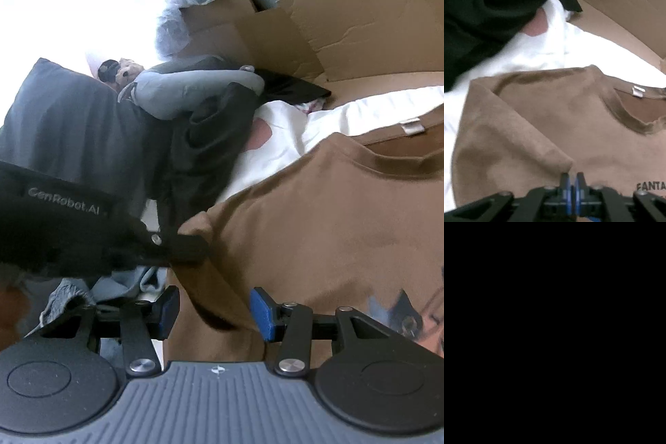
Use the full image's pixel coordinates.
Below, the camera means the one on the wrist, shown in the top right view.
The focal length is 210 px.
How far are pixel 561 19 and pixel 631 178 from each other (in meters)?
0.286

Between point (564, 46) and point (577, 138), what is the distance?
15.4 cm

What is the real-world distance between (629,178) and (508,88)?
8.57 inches

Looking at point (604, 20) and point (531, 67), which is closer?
point (531, 67)

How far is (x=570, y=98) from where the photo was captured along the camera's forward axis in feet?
0.973

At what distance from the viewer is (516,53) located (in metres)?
0.286

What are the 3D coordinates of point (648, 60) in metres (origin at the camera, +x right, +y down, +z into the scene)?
(0.239, -0.136, 0.483)

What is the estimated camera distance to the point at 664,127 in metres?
0.350

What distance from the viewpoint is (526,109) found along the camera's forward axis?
265 millimetres

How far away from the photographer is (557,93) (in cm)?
29.5

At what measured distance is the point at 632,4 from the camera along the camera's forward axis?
0.459m

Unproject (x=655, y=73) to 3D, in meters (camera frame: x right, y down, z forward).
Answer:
(0.230, -0.091, 0.429)

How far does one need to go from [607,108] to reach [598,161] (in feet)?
0.284

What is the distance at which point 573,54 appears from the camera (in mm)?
342

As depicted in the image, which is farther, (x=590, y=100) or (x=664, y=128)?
(x=664, y=128)

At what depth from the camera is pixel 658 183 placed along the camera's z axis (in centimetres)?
29.7

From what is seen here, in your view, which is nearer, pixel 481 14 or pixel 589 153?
pixel 481 14
